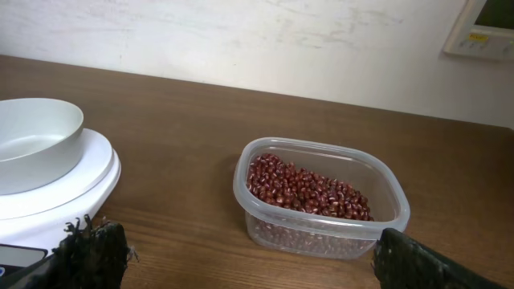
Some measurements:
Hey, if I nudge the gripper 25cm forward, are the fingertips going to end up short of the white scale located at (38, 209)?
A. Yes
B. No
B.
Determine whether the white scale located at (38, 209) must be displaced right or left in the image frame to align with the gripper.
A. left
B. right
B.
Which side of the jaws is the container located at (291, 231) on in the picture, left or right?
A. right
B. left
A.
